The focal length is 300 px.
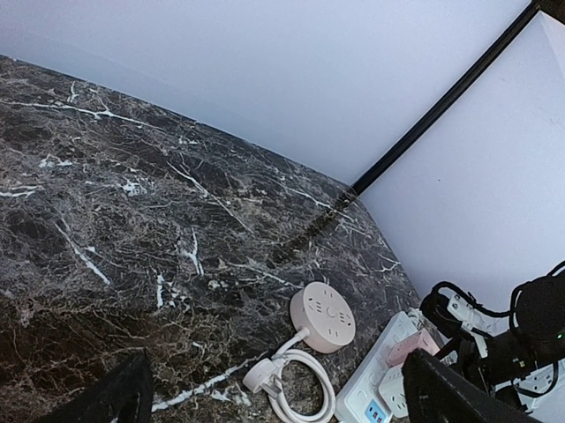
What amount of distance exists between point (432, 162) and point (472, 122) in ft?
0.61

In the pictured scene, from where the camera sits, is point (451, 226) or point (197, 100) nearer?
point (197, 100)

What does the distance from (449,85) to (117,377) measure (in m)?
1.03

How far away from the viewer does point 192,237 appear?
1.208 ft

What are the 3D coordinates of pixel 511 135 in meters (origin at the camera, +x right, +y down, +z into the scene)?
(0.668, -0.219, 0.656)

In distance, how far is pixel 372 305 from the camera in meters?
0.54

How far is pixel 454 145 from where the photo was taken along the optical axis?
793mm

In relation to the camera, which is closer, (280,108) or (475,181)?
(280,108)

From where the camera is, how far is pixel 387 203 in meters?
0.94

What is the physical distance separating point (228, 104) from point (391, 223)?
615mm

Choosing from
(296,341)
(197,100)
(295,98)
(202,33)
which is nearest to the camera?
(296,341)

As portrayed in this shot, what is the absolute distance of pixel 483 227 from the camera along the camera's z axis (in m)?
0.69

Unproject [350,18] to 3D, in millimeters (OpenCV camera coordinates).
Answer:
(160, -416, 542)

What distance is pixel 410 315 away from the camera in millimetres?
568

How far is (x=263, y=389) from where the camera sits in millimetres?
272

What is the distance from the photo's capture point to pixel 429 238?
80.6cm

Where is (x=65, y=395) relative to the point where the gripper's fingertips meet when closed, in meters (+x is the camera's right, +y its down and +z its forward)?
(-0.161, 0.084, 0.069)

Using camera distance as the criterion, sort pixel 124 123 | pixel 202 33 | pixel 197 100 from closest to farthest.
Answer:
pixel 124 123
pixel 202 33
pixel 197 100

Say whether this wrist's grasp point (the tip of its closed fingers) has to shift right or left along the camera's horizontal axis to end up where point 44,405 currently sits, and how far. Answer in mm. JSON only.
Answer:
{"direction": "left", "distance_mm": 171}

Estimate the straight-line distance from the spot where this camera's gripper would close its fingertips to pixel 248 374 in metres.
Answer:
0.20

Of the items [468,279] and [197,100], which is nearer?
[197,100]

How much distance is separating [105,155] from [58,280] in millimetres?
197

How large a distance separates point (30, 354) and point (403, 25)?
0.86 metres

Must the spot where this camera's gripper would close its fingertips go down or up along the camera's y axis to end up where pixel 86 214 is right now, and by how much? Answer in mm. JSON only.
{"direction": "up", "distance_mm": 52}

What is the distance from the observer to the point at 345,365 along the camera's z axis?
1.245ft

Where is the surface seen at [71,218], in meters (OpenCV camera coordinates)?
(-0.212, 0.006, 0.266)

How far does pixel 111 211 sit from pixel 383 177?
0.86 m
